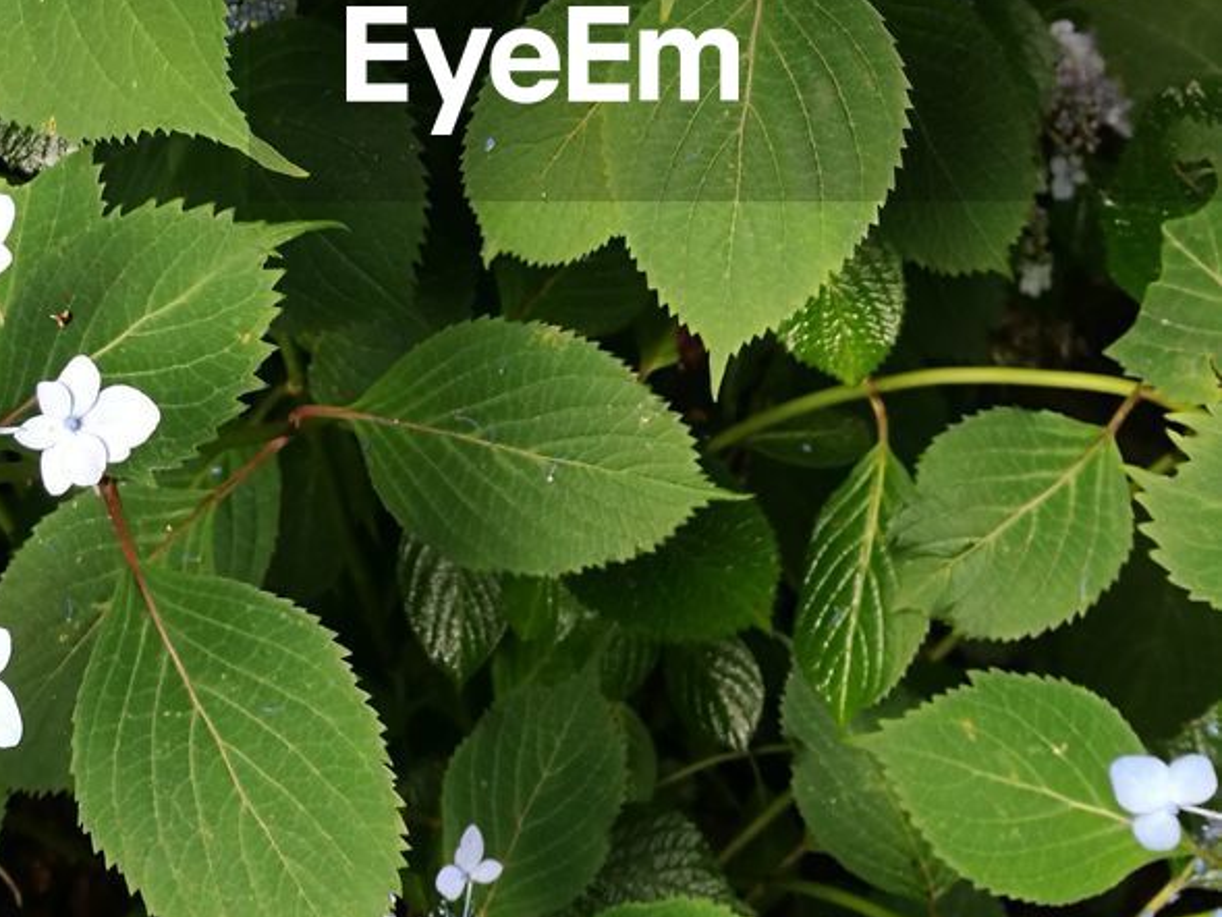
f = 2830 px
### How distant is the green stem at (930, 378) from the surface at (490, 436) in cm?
11.1 centimetres

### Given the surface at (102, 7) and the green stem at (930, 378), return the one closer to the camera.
The surface at (102, 7) is in front.

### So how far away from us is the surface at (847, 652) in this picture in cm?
I'd estimate 61.9 centimetres.

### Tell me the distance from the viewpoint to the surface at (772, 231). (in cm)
About 53.1 centimetres from the camera.

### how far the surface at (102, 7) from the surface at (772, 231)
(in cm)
roughly 13.2 centimetres

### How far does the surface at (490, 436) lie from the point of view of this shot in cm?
It's roughly 57.9 centimetres from the lens.

